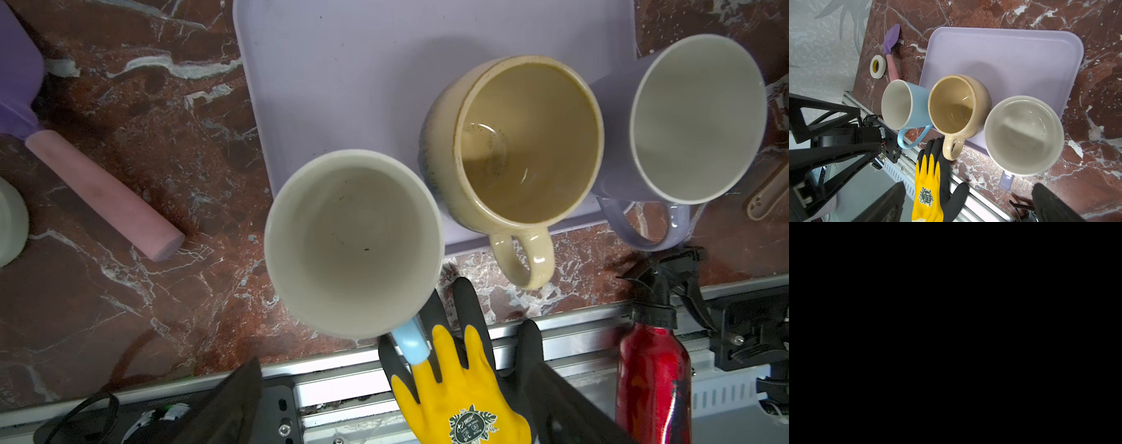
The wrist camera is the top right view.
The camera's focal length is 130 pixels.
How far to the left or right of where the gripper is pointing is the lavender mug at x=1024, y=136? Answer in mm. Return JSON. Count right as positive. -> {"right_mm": 101}
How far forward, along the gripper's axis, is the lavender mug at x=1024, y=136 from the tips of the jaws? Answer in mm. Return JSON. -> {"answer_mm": 119}
